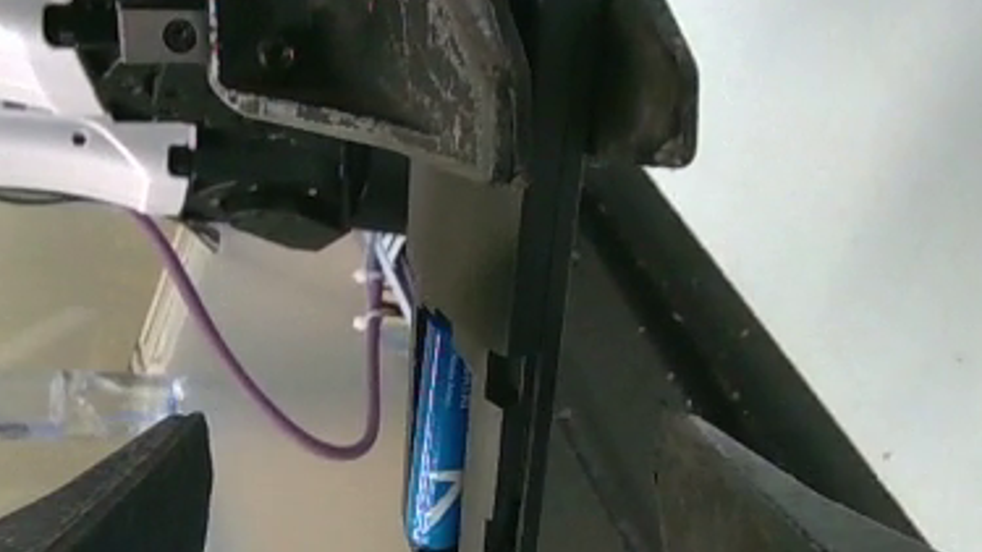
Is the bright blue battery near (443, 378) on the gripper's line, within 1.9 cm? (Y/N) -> Y.
